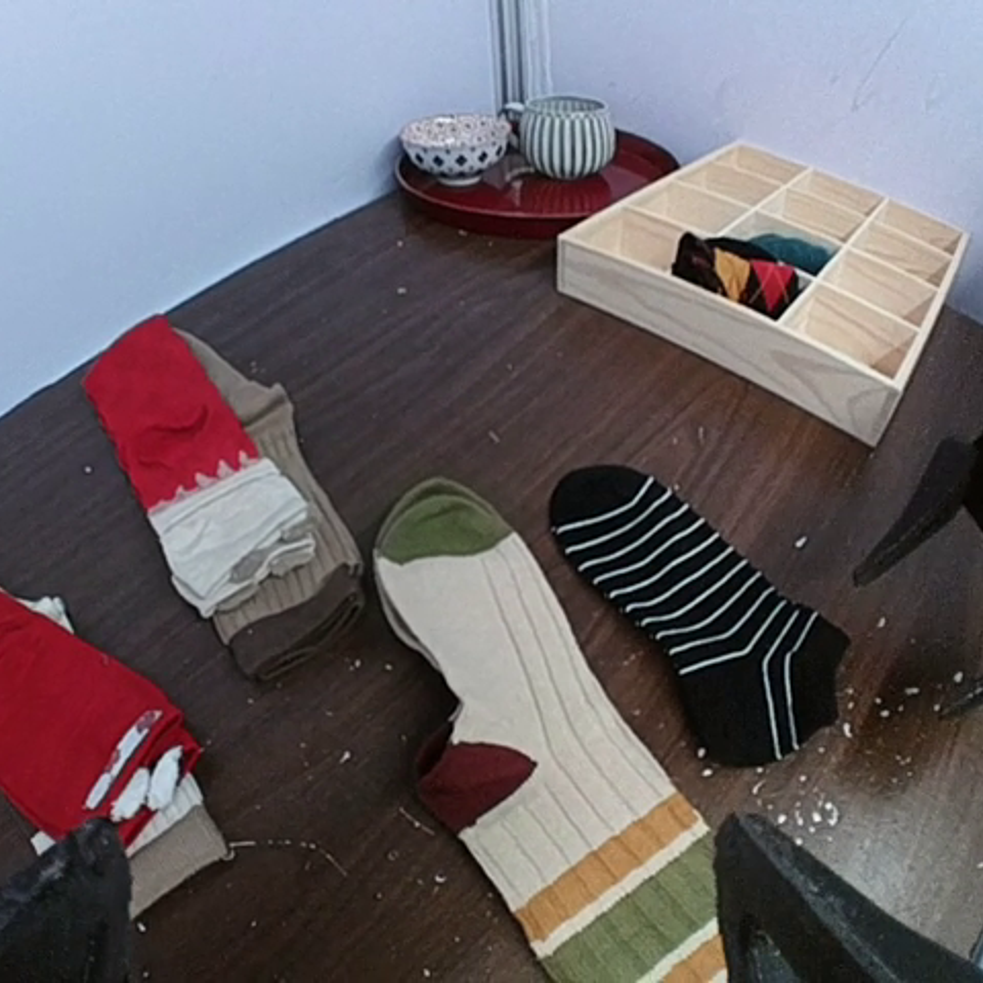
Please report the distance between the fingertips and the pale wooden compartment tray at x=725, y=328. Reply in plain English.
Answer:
Looks like 425 mm.
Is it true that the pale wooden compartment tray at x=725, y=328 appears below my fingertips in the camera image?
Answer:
No.
